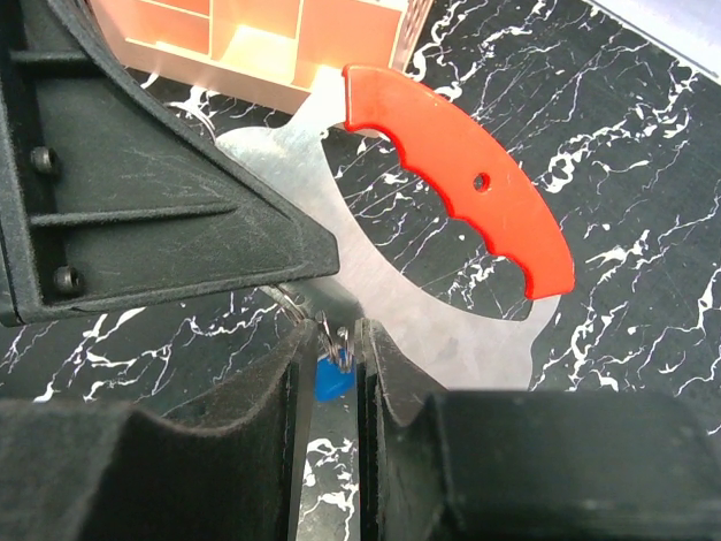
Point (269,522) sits 73 millimetres from the camera.
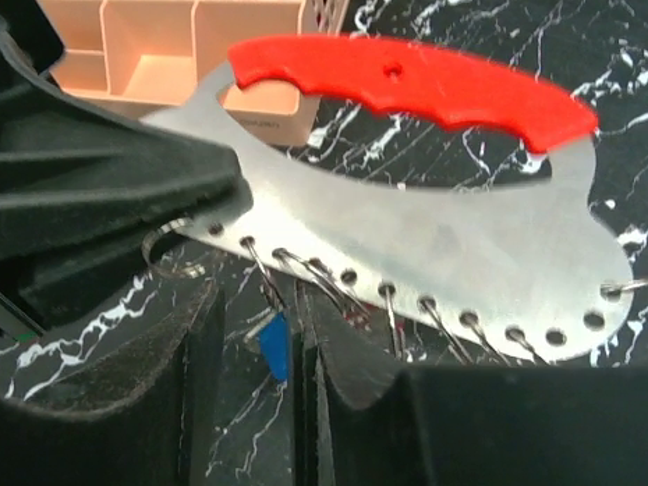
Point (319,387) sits 75 millimetres from the camera.
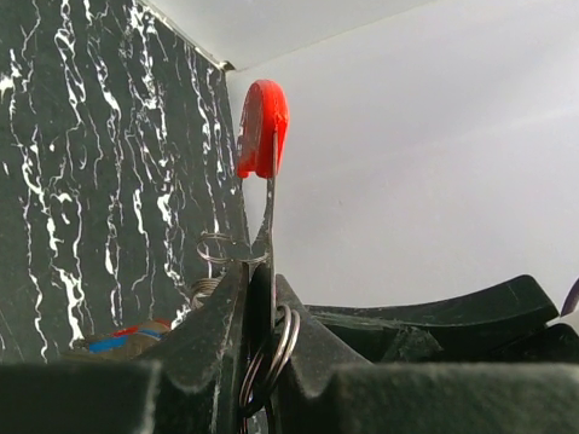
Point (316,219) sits 803 millimetres from the camera.
